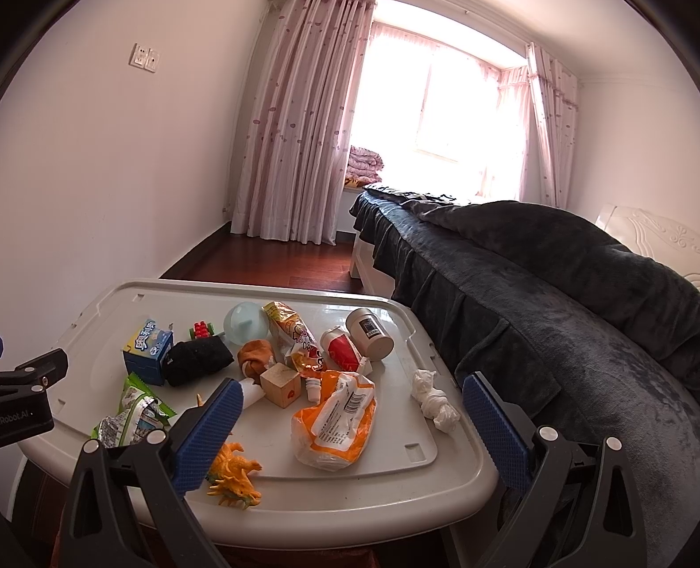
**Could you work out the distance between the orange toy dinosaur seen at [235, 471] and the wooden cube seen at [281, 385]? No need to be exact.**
Roughly 12 cm.

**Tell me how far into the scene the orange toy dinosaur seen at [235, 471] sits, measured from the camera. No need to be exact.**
Roughly 17 cm.

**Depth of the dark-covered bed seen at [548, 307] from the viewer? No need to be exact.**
Roughly 31 cm.

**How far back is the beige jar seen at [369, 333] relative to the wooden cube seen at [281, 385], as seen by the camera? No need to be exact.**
Roughly 10 cm.

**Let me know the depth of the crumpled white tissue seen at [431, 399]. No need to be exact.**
Roughly 29 cm.

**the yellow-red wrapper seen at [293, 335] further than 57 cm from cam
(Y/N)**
N.

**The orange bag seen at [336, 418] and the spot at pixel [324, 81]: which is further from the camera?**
The spot at pixel [324, 81].

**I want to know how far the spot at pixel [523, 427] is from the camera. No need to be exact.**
Roughly 6 cm.

